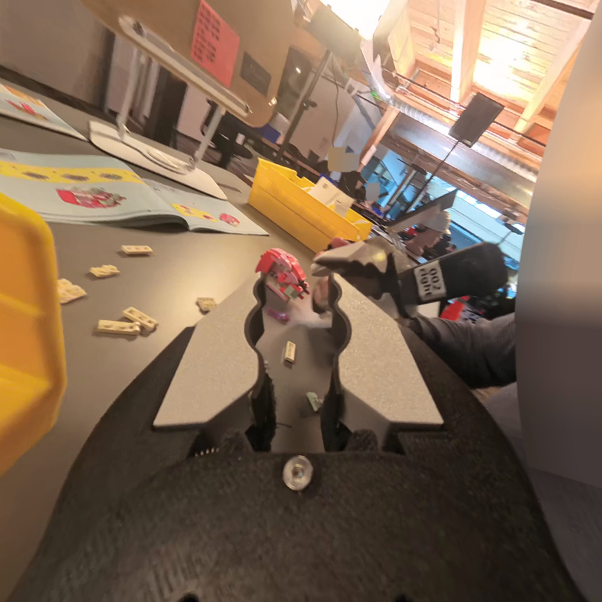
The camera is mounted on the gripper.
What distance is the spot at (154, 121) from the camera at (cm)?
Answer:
245.4 centimetres.
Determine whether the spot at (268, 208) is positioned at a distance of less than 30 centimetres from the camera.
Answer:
No.
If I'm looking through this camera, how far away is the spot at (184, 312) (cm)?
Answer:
21.3 centimetres.
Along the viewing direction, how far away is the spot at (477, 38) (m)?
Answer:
3.647 metres.
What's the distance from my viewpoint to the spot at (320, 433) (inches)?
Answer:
7.5 inches.
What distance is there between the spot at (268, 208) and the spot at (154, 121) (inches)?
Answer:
108.6 inches.
